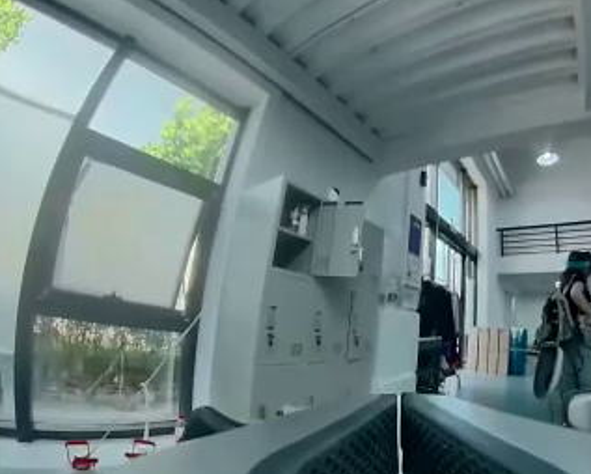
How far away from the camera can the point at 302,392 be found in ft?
4.750

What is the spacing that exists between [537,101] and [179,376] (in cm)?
354.0

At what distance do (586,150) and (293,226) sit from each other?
5.625 metres

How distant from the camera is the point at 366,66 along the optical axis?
6.805ft

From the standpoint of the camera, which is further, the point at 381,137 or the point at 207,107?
the point at 381,137

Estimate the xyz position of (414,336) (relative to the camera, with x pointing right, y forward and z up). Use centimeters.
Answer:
(99.1, 218.9, -87.7)

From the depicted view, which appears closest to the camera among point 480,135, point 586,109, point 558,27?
point 558,27

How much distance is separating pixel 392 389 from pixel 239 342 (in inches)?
50.68

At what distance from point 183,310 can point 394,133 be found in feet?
8.416

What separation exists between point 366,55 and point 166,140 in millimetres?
1575

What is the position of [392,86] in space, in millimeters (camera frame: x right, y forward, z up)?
(755, 2210, 1325)

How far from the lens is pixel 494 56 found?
1.542 m

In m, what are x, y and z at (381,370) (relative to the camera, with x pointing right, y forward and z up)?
(0.592, 1.912, -1.008)

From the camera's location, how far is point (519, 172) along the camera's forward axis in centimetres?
419.4

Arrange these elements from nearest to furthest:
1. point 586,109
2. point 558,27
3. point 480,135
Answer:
1. point 558,27
2. point 586,109
3. point 480,135

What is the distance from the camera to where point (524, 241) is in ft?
12.836

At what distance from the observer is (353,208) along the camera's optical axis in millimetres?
1612

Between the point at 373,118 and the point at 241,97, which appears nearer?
the point at 241,97

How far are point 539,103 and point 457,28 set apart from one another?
3.353 ft

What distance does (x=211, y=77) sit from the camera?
2.085m

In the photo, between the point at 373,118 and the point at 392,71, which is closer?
the point at 392,71

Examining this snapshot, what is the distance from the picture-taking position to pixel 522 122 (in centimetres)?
177.9

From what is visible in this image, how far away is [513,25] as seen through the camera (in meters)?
1.248
